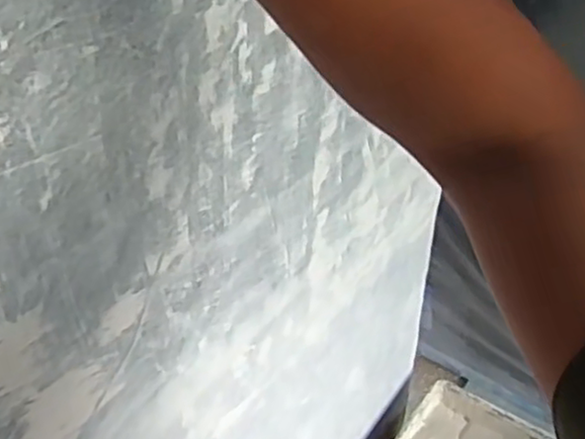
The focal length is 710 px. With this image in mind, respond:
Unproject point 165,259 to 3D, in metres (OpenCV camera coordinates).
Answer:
(-0.101, 0.033, 0.574)

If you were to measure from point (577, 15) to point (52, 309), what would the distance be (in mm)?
717

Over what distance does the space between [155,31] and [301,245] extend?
330 mm

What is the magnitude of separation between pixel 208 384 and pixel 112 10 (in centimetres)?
39.8

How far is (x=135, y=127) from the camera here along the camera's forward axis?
491 mm

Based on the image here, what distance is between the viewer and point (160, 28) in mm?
472

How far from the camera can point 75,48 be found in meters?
0.425

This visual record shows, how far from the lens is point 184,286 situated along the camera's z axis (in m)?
0.606

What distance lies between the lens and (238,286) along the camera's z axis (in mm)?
677

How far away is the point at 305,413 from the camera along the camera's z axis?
0.968 metres

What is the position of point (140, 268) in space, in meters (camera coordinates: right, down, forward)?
(-0.117, 0.038, 0.553)

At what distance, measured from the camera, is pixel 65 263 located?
48.5 cm

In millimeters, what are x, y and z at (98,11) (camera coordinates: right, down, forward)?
(-115, -123, 428)

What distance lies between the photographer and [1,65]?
39.0cm

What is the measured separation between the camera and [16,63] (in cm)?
39.6
